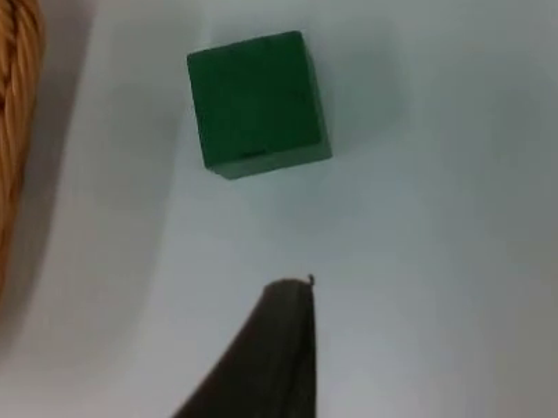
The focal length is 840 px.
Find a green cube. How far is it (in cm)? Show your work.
Position in the image: (258, 103)
Opposite edges: (244, 41), (270, 170)
Apparent size = sqrt((270 - 244)^2 + (170 - 41)^2) = 132 px
Physical size: about 5.7 cm
Depth = focal length * physical size / apparent size = 840 * 5.7 / 132 = 36.3 cm
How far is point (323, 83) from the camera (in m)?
0.39
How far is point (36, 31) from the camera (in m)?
0.34
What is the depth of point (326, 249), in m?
0.38
